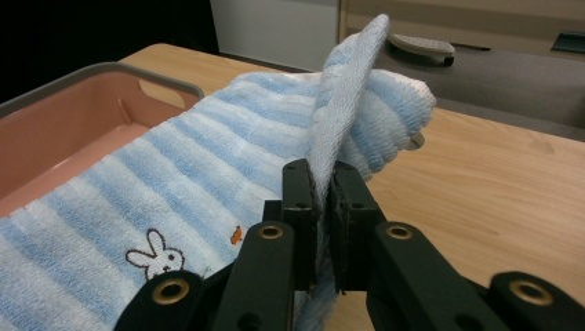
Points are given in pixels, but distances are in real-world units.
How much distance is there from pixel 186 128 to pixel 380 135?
0.356 ft

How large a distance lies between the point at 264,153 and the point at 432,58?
1.875 metres

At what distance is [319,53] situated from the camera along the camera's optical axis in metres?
1.468

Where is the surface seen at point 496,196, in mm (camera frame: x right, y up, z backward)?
(204, -31, -297)

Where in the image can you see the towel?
(345, 76)

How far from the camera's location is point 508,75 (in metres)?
1.554

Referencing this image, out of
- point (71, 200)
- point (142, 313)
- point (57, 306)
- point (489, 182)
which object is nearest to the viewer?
point (142, 313)

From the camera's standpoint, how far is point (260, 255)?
61mm

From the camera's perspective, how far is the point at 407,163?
1.106ft

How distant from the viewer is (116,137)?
39.7 cm

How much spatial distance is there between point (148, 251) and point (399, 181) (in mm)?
262

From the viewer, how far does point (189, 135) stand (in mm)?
171

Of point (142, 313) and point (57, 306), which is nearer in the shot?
point (142, 313)

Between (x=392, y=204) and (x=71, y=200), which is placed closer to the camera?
(x=71, y=200)

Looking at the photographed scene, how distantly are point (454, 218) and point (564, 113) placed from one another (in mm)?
1489

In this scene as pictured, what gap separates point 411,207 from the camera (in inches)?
11.57

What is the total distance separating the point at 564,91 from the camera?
1.422m

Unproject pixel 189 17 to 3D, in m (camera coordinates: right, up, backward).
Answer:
(-0.470, 0.680, -1.371)
